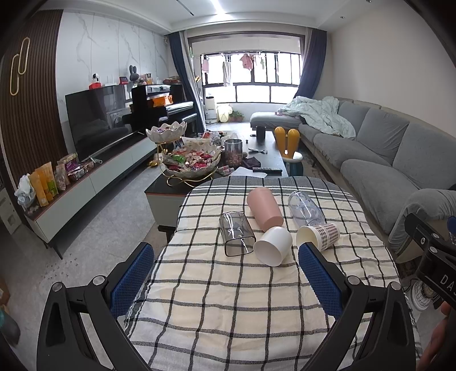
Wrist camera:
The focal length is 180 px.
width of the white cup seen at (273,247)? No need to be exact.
3 inches.
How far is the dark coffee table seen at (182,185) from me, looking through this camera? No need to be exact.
33 inches.
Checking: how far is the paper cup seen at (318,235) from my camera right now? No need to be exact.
12 inches.
